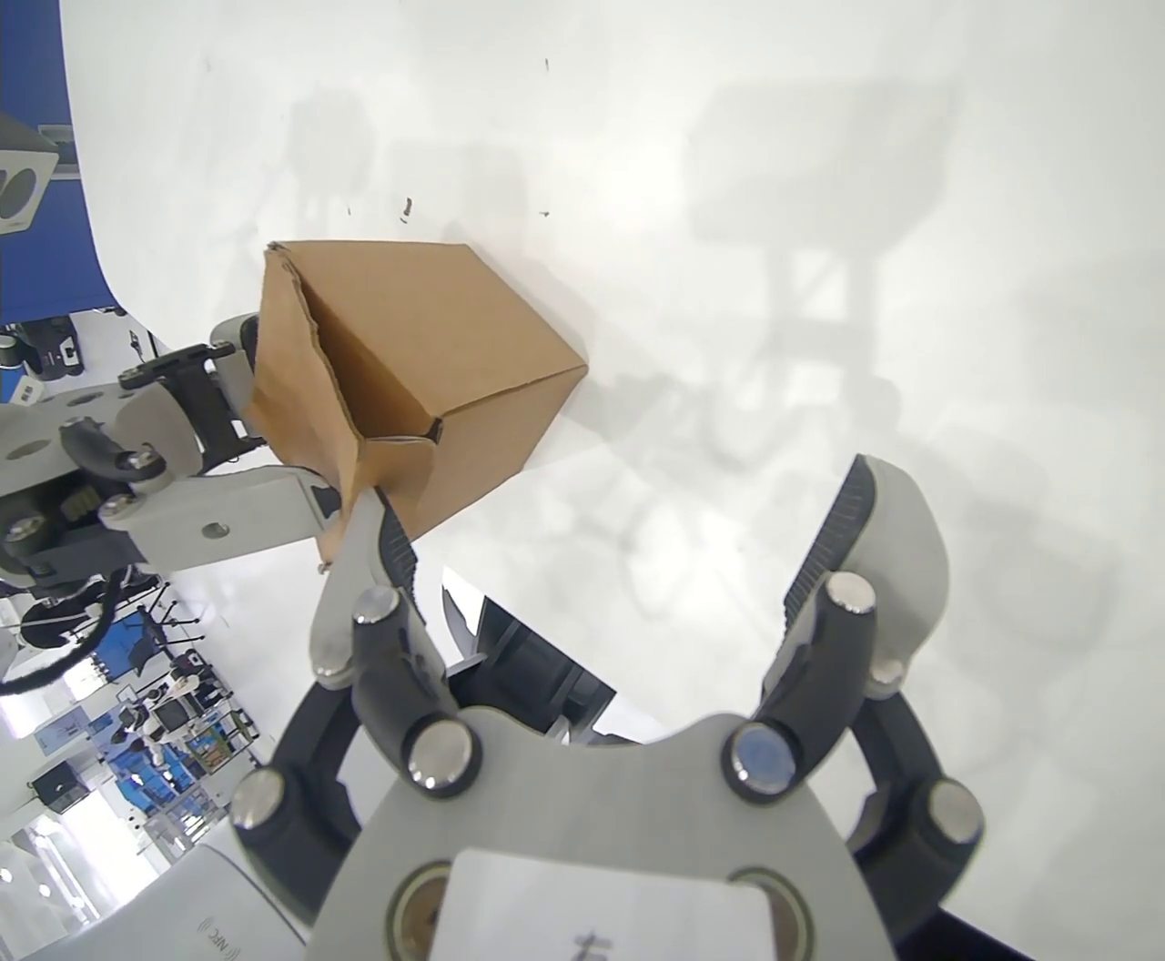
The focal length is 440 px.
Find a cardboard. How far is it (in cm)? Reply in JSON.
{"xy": [402, 371], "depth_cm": 11.3}
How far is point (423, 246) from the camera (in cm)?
15.7
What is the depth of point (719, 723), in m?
0.060
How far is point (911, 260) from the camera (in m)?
0.120
